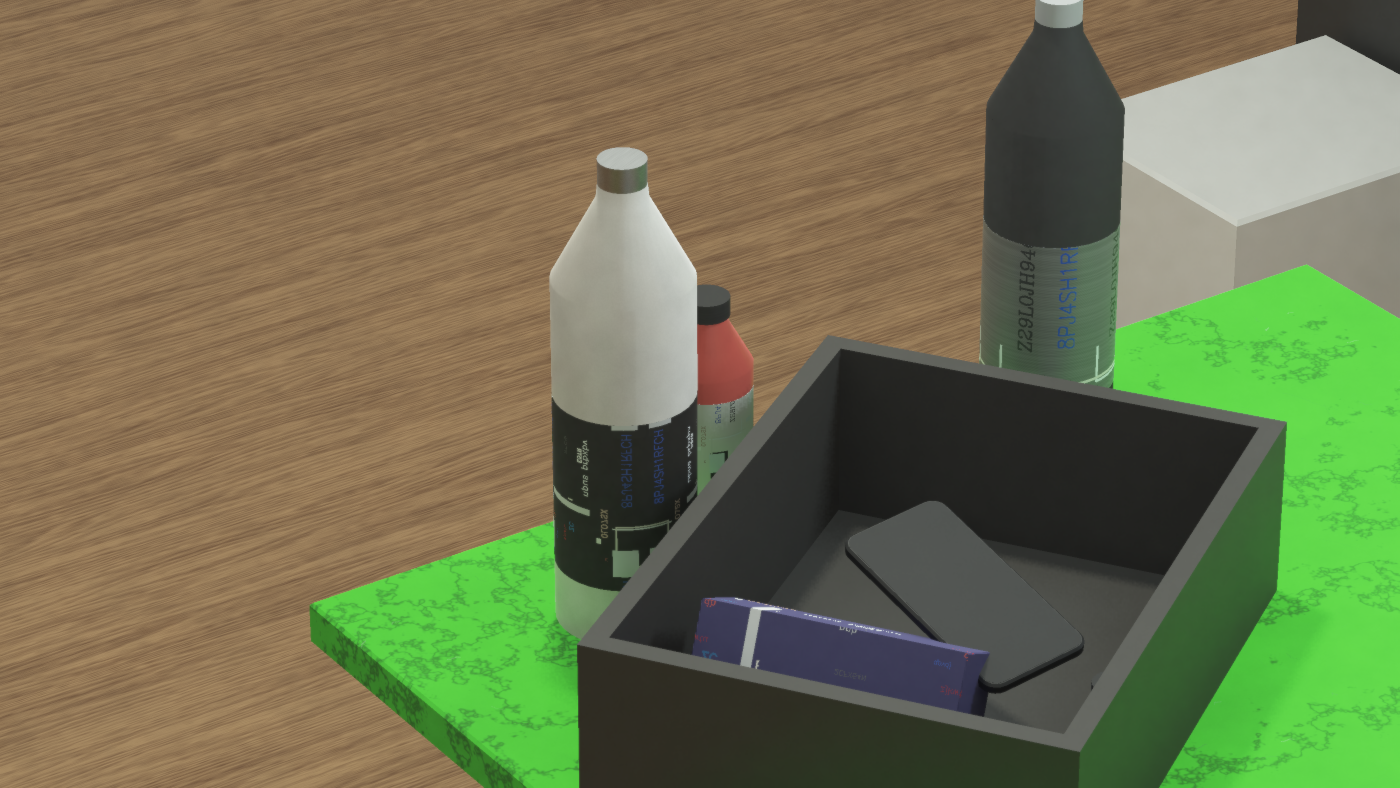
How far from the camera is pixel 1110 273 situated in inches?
131.10

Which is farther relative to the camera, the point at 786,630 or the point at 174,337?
the point at 174,337

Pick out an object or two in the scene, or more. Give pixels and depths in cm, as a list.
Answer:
- bottle (619,390): 308.6 cm

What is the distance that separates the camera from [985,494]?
128.50 inches

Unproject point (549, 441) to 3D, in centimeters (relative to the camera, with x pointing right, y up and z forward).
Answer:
(-13.5, -4.3, 465.5)

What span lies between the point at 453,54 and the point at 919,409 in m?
2.181

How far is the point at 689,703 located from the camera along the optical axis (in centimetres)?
293.5

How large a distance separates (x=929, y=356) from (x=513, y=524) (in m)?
1.323

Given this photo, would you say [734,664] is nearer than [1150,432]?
Yes

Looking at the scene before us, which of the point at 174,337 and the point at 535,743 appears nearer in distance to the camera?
the point at 535,743

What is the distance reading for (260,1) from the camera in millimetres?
5484

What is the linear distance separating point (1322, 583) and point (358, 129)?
2.142m

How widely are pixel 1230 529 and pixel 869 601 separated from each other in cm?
25.1

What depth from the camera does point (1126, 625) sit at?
3.188 m

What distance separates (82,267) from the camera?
16.248 ft

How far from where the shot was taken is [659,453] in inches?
122.54

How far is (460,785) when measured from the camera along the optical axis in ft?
13.661

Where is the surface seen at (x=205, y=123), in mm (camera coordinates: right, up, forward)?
(-497, 272, 5227)
